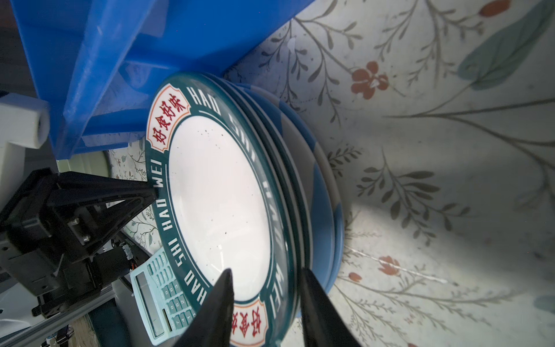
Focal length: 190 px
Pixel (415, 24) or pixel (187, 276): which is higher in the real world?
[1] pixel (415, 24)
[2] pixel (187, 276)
2

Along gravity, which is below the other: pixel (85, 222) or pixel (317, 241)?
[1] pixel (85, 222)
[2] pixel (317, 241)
2

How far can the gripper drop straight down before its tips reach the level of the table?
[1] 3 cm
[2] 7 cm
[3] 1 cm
2

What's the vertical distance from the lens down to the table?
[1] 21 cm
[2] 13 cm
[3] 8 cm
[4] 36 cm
2

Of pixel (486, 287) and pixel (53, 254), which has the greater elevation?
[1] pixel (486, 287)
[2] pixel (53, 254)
2

